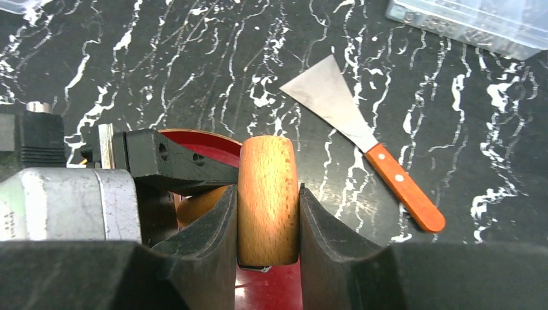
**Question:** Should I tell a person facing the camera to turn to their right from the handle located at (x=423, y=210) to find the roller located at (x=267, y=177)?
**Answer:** yes

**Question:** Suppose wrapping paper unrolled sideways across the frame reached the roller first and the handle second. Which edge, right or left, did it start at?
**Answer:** left

